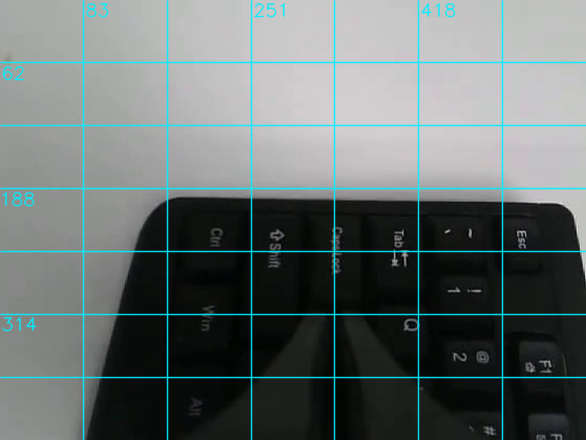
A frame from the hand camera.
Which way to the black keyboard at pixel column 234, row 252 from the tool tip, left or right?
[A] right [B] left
B
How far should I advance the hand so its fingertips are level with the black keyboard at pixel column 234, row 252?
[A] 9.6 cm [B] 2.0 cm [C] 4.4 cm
C
